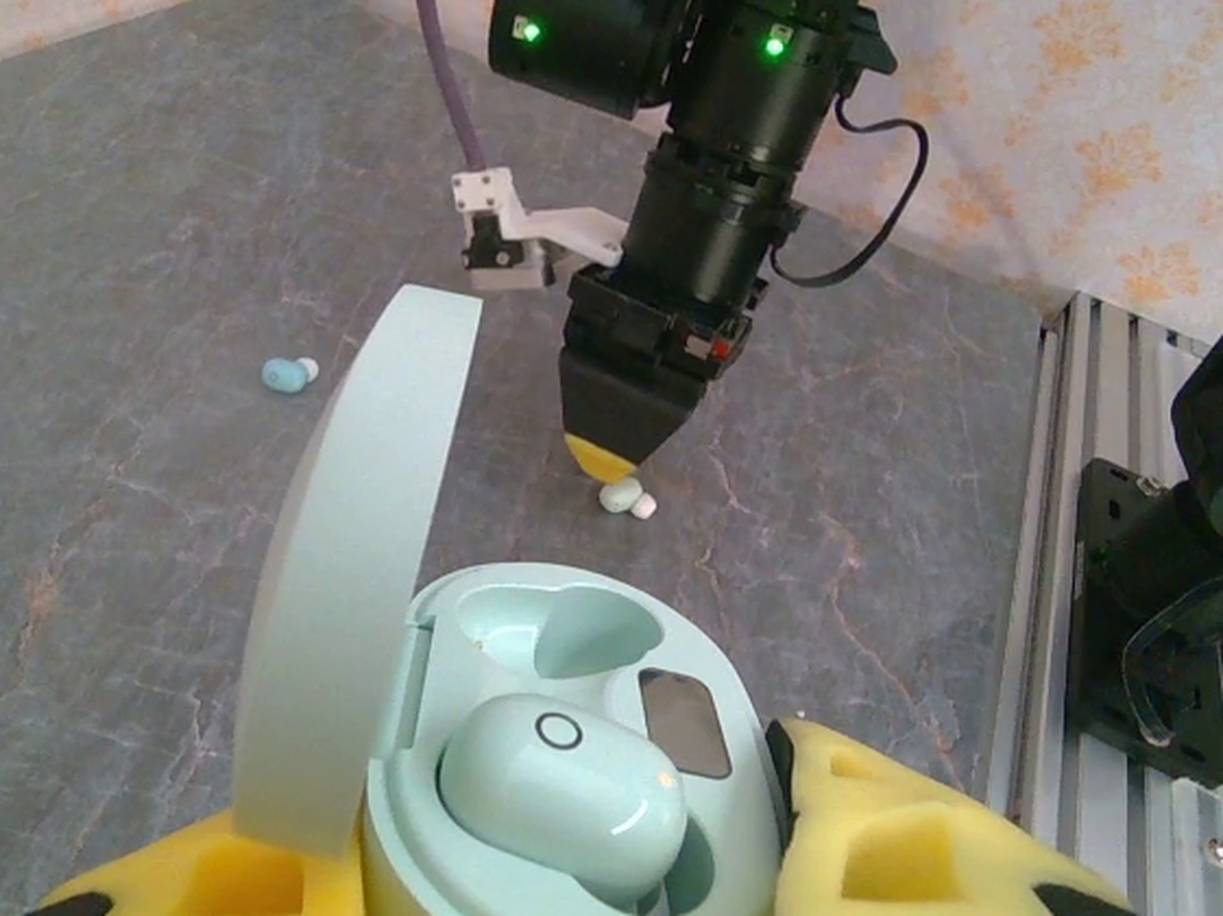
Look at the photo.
<question>Width of the seated mint earbud seen at (x=563, y=792) please. I need it in millimetres. Tell me briefly.</question>
<answer>Just about 14 mm.</answer>
<question>How long does the seated mint earbud seen at (x=563, y=792) measure from end to end? I need it in millimetres. Tell me briefly.</question>
<answer>Maybe 21 mm.</answer>
<question>distance camera the open mint charging case
I need it in millimetres. Tell me briefly.</question>
<answer>64 mm from the camera.</answer>
<question>Camera-to-seated mint earbud seen at (x=563, y=792) range? I need it in millimetres. Answer in a sentence.</question>
<answer>It's roughly 69 mm from the lens.</answer>
<question>How much distance separates the camera from the pale blue earbud seen at (x=284, y=378)? I need it in millimetres. Tell me briefly.</question>
<answer>Roughly 416 mm from the viewpoint.</answer>
